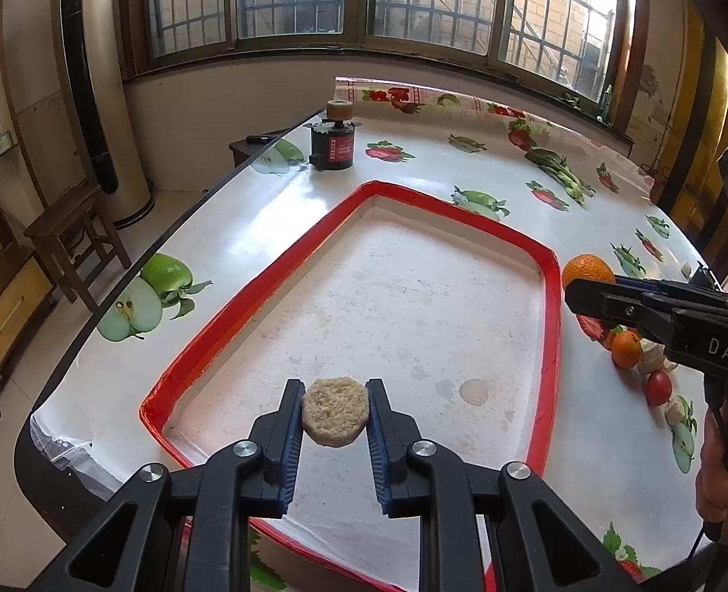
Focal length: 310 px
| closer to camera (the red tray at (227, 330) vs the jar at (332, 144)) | The red tray. |
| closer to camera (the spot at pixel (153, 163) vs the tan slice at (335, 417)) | The tan slice at (335, 417). |
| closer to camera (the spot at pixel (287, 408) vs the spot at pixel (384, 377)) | The spot at pixel (287, 408). |
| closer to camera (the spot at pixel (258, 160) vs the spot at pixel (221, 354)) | The spot at pixel (221, 354). |
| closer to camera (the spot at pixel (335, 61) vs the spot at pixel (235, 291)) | The spot at pixel (235, 291). |
